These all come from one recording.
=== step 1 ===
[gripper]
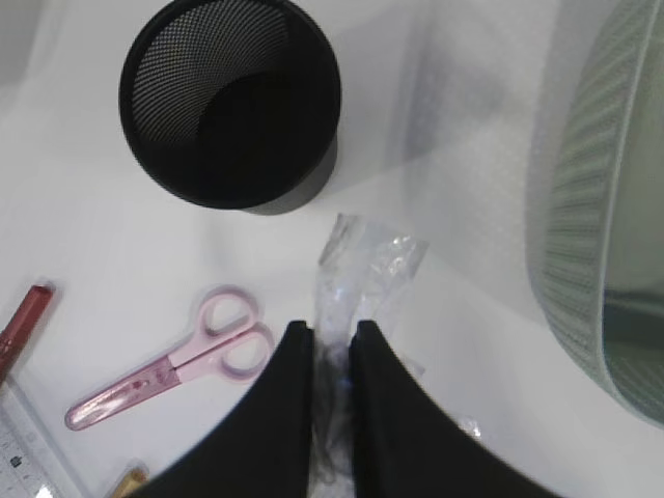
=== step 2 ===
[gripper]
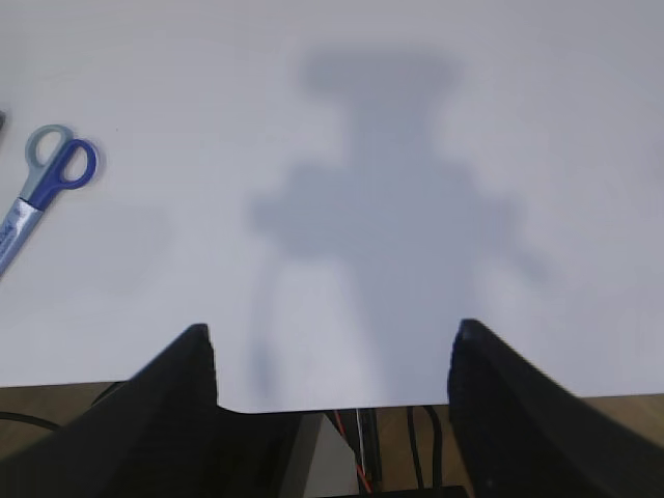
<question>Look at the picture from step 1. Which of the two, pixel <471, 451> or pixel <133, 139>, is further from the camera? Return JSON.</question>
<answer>{"result": "pixel <133, 139>"}</answer>
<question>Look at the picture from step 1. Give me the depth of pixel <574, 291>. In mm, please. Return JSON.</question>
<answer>{"result_mm": 215}</answer>
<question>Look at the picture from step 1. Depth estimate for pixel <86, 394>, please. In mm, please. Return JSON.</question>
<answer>{"result_mm": 293}</answer>
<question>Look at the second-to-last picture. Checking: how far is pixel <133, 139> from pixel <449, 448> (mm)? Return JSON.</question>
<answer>{"result_mm": 164}</answer>
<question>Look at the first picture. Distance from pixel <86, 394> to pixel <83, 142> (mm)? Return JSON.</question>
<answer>{"result_mm": 144}</answer>
